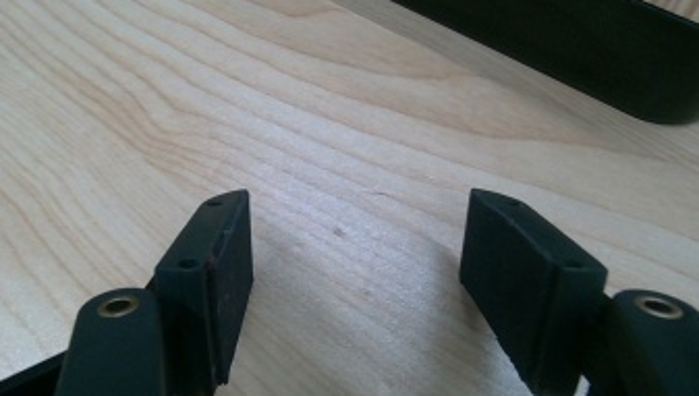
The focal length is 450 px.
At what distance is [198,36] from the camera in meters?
0.151

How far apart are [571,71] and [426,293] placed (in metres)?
0.083

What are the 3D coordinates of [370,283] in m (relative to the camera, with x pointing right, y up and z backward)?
(0.005, -0.021, -0.109)

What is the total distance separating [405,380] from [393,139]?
6.5cm

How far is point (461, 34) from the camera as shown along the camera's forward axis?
0.154m

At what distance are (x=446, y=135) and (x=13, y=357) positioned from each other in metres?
0.123

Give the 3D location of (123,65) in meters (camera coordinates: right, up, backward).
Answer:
(-0.074, 0.043, -0.143)

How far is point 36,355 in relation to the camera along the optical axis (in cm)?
9.7

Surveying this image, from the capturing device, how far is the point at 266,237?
0.114 m

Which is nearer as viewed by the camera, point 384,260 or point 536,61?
point 384,260

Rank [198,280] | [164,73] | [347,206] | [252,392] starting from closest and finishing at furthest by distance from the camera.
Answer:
[198,280], [252,392], [347,206], [164,73]

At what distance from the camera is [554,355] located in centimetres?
7.1

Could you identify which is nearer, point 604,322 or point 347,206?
point 604,322

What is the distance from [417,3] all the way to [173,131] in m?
0.092

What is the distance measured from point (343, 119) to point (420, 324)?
6.3 cm

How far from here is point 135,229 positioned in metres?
0.114

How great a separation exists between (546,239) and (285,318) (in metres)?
0.059

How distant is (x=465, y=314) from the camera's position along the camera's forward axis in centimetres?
10.6

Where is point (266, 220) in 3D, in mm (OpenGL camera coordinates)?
(-22, -6, -117)

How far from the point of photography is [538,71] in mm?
146

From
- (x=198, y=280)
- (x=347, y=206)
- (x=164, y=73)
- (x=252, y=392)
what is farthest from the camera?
(x=164, y=73)

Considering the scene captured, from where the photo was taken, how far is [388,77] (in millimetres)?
143

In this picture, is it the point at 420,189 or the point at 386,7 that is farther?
the point at 386,7
